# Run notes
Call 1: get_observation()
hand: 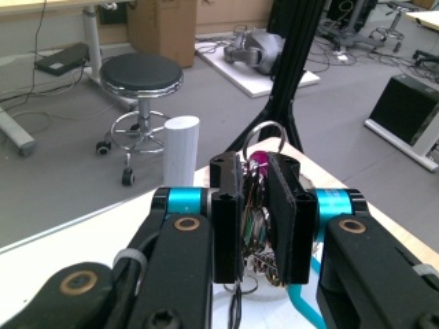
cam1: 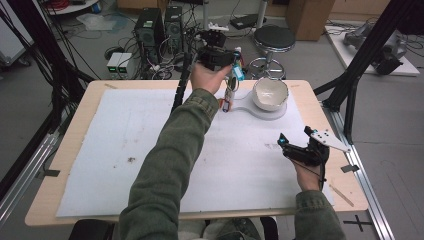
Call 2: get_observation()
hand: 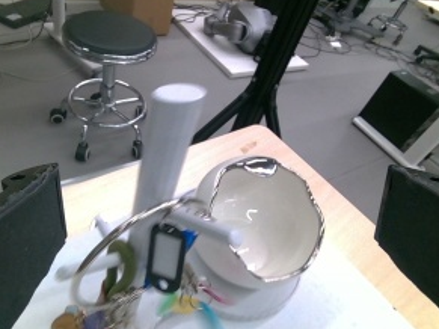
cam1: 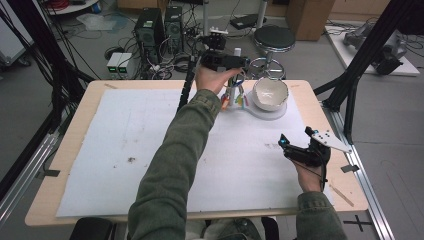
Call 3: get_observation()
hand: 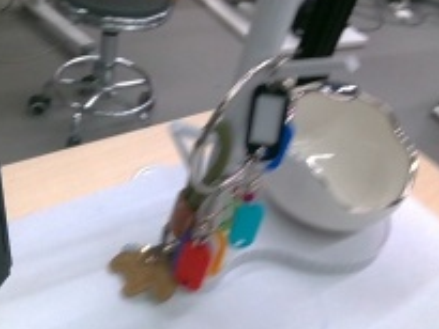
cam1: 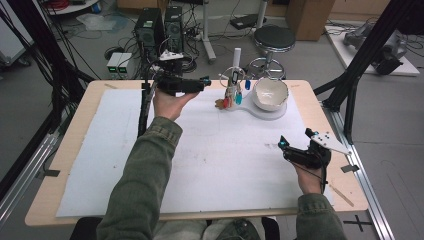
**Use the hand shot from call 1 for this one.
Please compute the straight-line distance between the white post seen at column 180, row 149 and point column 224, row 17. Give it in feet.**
The actual distance between the white post seen at column 180, row 149 and point column 224, row 17 is close to 9.8ft.

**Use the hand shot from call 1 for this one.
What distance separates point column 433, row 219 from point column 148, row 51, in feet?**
From point column 433, row 219 to point column 148, row 51 it is 6.7ft.

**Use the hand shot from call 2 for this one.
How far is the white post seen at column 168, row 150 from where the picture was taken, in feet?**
The camera sees the white post seen at column 168, row 150 at a depth of 0.5ft.

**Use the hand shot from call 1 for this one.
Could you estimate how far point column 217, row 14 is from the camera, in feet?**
Looking through the camera, point column 217, row 14 is about 9.0ft away.

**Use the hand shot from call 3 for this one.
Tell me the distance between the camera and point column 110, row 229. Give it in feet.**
From where the picture was taken, point column 110, row 229 is about 1.3ft away.

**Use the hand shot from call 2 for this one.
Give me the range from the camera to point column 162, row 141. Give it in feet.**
The distance from the camera to point column 162, row 141 is 0.4ft.

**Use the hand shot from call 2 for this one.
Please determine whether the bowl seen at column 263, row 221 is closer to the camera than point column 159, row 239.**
no

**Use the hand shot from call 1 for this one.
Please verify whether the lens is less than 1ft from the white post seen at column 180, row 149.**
yes

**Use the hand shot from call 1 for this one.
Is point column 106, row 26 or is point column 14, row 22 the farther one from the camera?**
As for point column 106, row 26 and point column 14, row 22, the farther away is point column 106, row 26.

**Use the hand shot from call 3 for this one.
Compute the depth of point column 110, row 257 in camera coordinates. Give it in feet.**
Looking through the camera, point column 110, row 257 is about 1.2ft away.

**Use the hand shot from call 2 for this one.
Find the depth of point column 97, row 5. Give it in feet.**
The picture puts point column 97, row 5 at a depth of 7.2ft.

